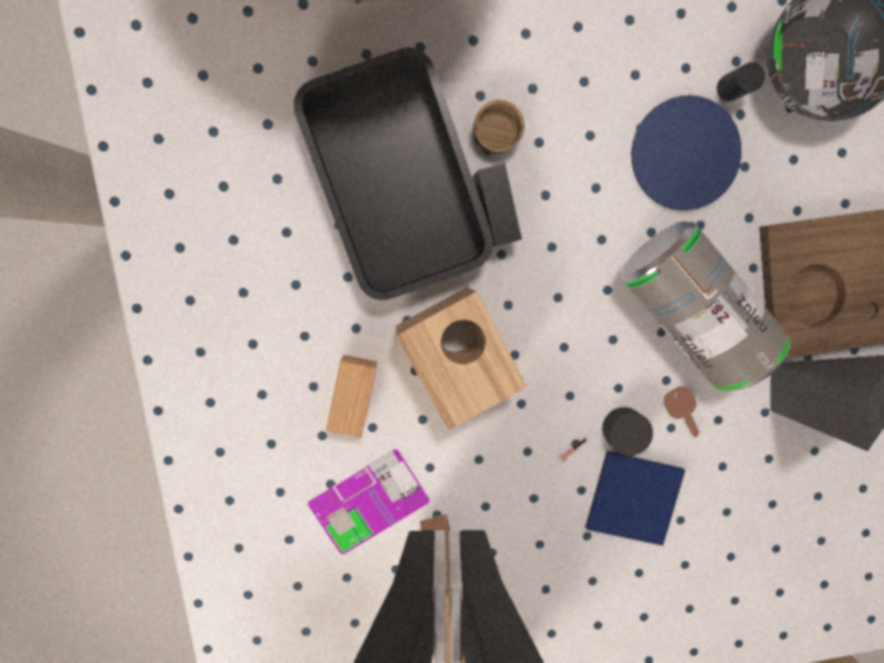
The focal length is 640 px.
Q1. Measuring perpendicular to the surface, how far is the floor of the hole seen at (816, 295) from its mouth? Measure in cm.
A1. 1

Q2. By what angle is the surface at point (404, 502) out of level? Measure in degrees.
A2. 0

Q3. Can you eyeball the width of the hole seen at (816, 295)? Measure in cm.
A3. 5

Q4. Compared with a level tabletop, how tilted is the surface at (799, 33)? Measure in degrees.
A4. 0

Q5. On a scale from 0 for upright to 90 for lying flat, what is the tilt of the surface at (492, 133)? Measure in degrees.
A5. 90

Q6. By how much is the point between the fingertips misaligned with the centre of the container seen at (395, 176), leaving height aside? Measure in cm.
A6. 13

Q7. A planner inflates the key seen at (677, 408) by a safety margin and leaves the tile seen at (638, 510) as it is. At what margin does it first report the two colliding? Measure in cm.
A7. 3

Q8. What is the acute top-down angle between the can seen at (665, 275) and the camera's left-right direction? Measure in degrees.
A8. 48

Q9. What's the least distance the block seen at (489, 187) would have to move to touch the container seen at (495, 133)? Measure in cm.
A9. 1

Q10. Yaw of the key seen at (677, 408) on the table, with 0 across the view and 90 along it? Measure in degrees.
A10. 62

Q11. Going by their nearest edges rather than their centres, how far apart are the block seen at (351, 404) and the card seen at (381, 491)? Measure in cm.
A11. 3

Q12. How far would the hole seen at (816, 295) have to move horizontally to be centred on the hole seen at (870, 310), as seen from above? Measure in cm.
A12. 5

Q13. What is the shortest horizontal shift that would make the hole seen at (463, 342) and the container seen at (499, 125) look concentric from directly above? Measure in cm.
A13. 16

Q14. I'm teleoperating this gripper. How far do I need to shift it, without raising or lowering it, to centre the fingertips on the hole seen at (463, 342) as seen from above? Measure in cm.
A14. 4

